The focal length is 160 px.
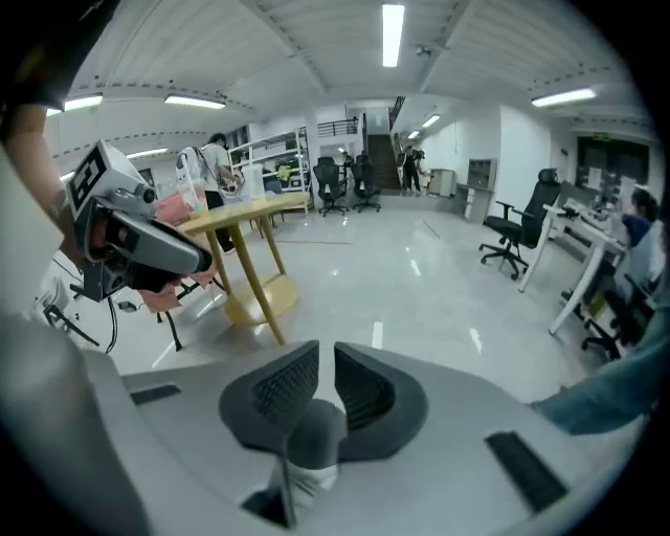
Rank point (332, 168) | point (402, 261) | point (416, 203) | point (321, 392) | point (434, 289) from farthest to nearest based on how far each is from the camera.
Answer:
point (416, 203) > point (332, 168) > point (402, 261) > point (434, 289) > point (321, 392)

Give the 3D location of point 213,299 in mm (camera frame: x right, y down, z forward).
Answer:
(-923, 269, 1103)

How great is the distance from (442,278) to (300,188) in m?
3.050

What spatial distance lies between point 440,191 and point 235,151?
5116mm

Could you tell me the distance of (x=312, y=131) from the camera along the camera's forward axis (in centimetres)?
278.8

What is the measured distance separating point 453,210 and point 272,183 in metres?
3.919

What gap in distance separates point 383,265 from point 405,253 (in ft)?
1.165

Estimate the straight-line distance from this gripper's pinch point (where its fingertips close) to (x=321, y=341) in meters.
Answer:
0.756

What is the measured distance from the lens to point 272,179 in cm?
310.7

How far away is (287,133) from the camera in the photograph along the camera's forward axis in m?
2.504

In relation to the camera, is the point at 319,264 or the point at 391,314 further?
the point at 319,264

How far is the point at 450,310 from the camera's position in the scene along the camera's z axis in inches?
32.96

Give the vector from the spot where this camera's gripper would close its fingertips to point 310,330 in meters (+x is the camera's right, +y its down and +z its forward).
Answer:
(-0.090, 0.306, 0.746)

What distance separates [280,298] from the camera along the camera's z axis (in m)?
0.713

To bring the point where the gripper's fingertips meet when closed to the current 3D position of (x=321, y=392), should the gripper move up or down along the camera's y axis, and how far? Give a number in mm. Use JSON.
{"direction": "down", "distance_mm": 475}

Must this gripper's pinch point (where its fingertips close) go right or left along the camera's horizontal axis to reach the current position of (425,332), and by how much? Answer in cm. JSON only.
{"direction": "right", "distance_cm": 54.1}

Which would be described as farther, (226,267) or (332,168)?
(332,168)

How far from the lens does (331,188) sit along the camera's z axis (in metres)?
2.691

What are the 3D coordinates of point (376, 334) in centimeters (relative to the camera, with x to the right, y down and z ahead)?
(26.0, 36.3, 78.7)

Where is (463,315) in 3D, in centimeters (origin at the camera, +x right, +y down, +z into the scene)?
(84.4, 30.5, 78.5)

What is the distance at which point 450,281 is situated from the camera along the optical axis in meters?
1.072

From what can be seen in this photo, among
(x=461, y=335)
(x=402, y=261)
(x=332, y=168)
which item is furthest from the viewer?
(x=332, y=168)

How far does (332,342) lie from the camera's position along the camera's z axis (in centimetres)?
77.1

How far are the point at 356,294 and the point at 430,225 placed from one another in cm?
203.6

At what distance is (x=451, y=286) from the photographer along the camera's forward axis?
102.2 cm

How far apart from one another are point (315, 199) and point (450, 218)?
9.413 ft

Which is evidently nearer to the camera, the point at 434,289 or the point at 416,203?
the point at 434,289
